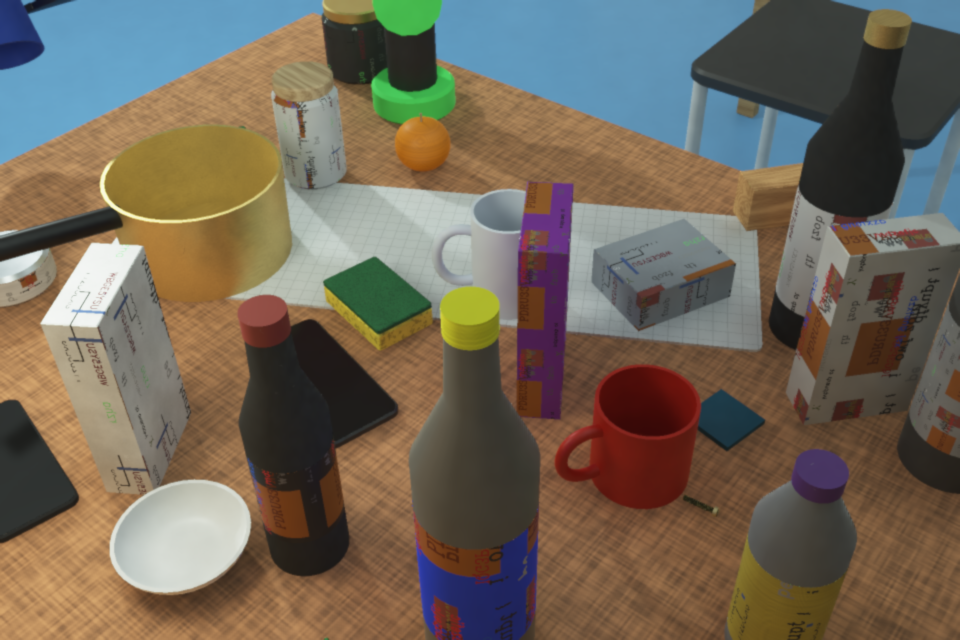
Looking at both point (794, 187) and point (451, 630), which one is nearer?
point (451, 630)

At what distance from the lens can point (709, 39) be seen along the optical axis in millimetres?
2956

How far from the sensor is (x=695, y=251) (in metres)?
0.97

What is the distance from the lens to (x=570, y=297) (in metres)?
0.99

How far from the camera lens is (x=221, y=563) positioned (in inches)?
30.02

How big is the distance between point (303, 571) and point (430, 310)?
28.5 centimetres

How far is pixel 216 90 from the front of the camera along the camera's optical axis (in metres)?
1.31

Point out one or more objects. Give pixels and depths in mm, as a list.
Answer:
- jar (308, 124): 1074 mm

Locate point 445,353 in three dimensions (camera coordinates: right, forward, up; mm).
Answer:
(-18, 536, -17)

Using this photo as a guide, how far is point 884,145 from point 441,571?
474 mm

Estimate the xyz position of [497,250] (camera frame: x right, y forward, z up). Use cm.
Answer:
(1.5, 91.4, 6.1)

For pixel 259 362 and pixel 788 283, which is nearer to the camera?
pixel 259 362

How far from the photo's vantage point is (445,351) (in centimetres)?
53.5

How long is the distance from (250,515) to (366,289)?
250 millimetres

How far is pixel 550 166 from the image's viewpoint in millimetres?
1166

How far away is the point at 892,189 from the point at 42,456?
2.343ft

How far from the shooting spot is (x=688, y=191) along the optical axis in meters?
1.12

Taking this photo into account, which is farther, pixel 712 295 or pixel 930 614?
pixel 712 295
